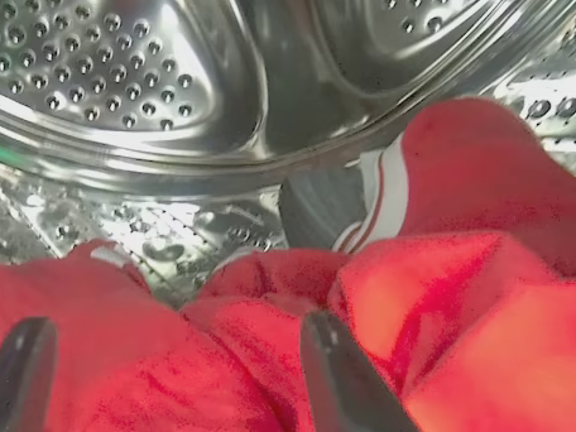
the spot at column 180, row 416 observed depth ... 13.5 centimeters
the spot at column 182, row 360 depth from viewpoint ... 13.7 centimeters
depth to the spot at column 239, row 351 ... 13.9 centimeters
